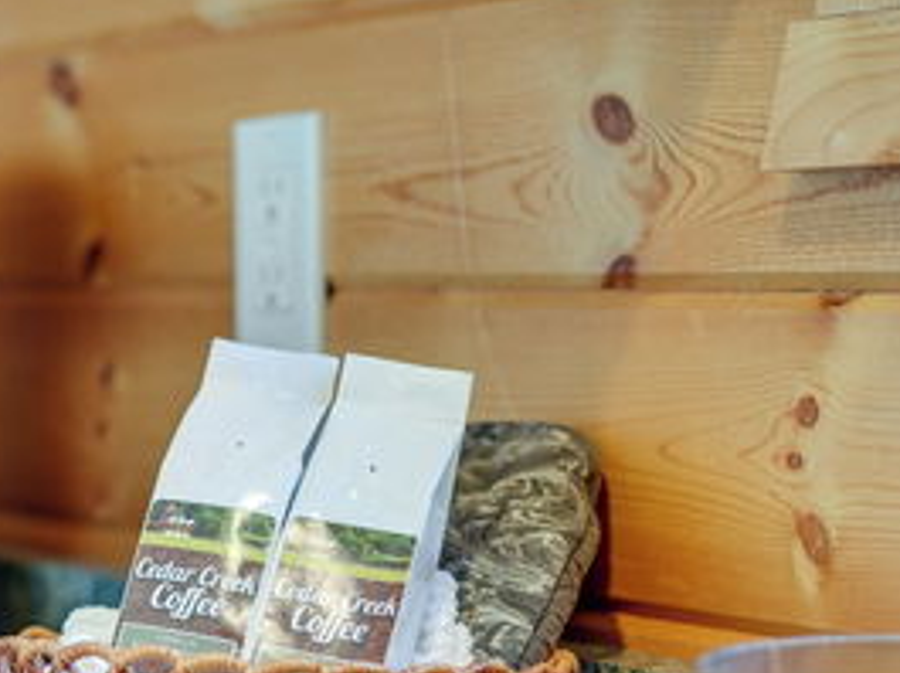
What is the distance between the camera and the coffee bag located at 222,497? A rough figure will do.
149 cm, roughly.

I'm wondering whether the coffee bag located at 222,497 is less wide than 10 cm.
Yes

